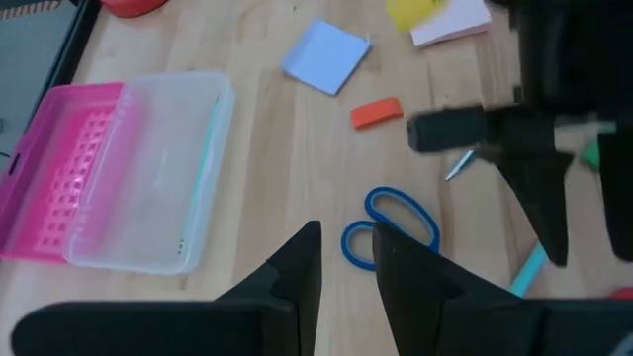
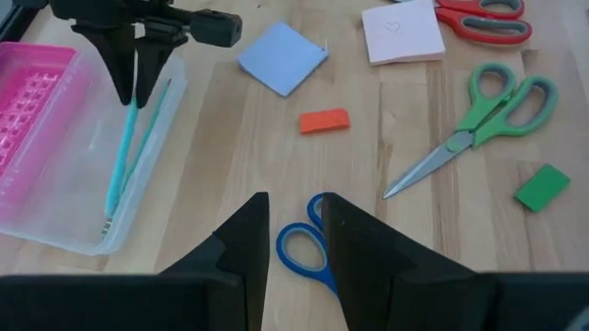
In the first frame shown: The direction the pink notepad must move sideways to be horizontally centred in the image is left.
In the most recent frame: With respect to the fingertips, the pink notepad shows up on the right side of the frame.
